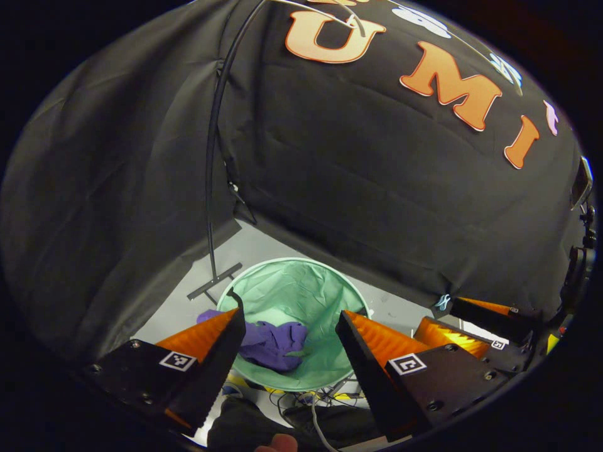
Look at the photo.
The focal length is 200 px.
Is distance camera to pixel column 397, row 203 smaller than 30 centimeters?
no
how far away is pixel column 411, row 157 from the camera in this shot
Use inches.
approximately 21.7 inches
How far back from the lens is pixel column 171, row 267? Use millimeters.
approximately 721 millimeters
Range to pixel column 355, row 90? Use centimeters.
approximately 46.2 centimeters
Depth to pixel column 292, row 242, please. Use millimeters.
approximately 945 millimeters
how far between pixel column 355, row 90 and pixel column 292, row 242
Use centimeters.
approximately 76.9 centimeters
